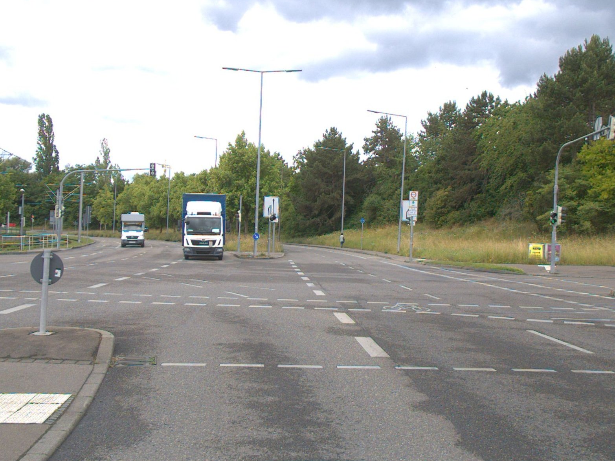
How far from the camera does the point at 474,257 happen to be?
126 ft

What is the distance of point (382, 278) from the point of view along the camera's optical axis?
79.3 feet

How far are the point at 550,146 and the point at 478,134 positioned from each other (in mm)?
9315

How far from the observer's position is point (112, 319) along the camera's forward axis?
1067 cm

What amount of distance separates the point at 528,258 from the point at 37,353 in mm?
32616

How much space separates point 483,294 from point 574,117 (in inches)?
1442

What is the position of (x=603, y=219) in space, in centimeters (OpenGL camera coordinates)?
(2196, 78, -4786)

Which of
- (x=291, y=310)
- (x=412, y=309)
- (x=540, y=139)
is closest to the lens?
(x=291, y=310)

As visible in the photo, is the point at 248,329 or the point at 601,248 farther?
the point at 601,248

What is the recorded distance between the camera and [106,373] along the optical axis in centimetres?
666

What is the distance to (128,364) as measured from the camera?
23.8ft

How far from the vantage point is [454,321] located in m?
11.4

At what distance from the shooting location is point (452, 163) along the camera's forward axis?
70.6m

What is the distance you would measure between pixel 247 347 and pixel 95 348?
192cm

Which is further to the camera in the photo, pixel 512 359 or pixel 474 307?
pixel 474 307

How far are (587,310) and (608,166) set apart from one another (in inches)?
1454

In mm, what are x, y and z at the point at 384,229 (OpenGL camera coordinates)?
(9037, 176, -75174)

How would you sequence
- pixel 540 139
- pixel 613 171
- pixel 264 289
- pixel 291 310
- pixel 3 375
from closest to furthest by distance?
pixel 3 375
pixel 291 310
pixel 264 289
pixel 613 171
pixel 540 139

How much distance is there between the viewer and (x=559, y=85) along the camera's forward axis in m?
50.7

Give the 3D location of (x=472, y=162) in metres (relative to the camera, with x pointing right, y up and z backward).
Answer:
(16.15, 6.35, -62.50)

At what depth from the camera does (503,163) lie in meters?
58.4

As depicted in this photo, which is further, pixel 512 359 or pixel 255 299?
pixel 255 299

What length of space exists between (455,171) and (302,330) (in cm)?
6034
